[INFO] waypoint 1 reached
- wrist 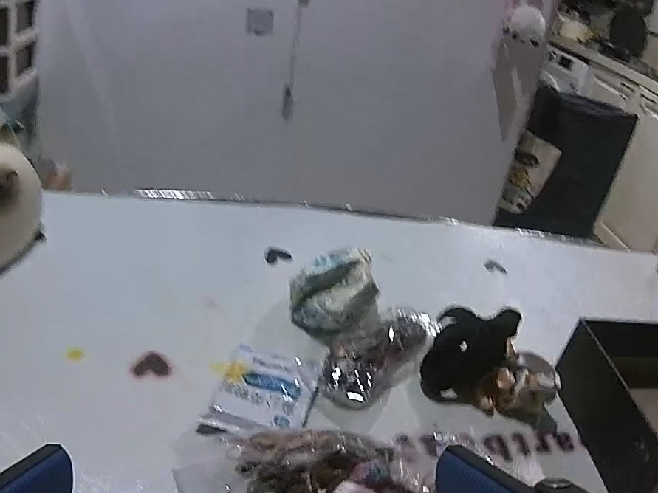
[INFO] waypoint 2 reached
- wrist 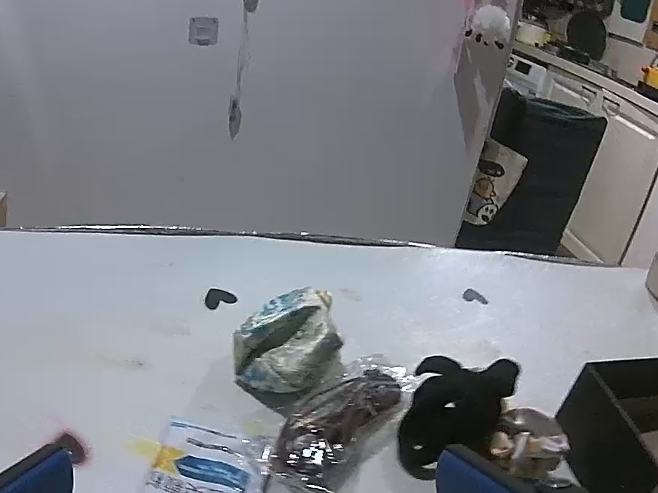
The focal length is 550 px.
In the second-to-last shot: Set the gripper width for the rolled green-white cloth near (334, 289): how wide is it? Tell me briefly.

About 3.4 in across.

